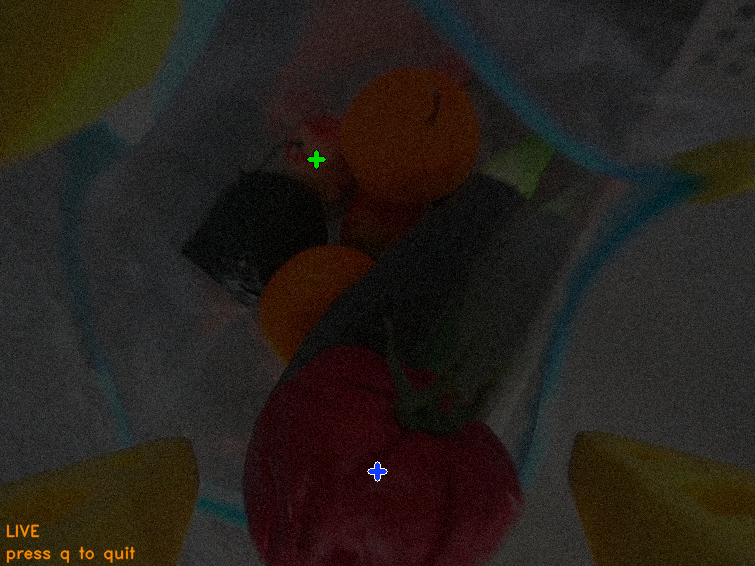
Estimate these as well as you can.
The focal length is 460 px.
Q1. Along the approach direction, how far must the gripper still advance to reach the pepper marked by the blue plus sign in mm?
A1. Roughly 6 millimeters

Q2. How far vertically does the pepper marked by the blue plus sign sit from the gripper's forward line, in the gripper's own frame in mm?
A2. Down: 11 millimeters

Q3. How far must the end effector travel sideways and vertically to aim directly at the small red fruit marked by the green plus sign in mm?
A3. Left: 32 millimeters, up: 29 millimeters

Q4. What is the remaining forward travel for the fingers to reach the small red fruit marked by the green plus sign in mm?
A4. Roughly 167 millimeters

